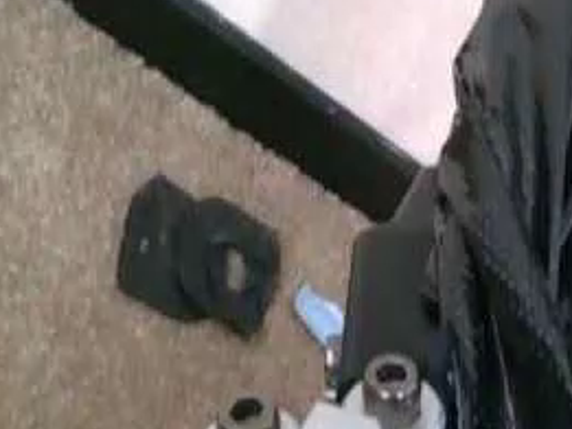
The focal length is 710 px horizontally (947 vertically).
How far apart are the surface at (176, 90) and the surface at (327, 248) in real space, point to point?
117 millimetres.
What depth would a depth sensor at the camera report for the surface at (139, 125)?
423 millimetres.
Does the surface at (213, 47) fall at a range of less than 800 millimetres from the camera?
Yep.
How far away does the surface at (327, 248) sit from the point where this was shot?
460 millimetres.
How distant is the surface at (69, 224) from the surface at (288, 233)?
127 millimetres.
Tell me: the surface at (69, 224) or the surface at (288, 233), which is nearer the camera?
The surface at (69, 224).
